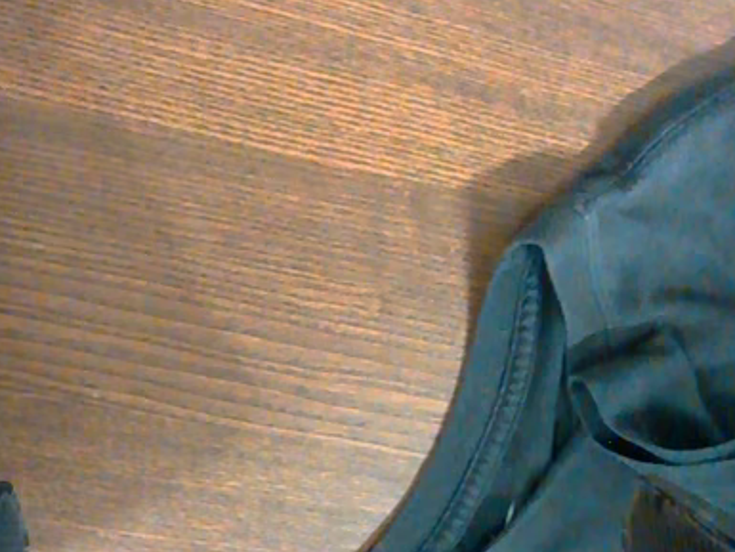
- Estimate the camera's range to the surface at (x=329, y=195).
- 23.5 cm
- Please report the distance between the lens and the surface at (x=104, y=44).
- 22.0 cm
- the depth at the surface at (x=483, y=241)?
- 24.6 cm
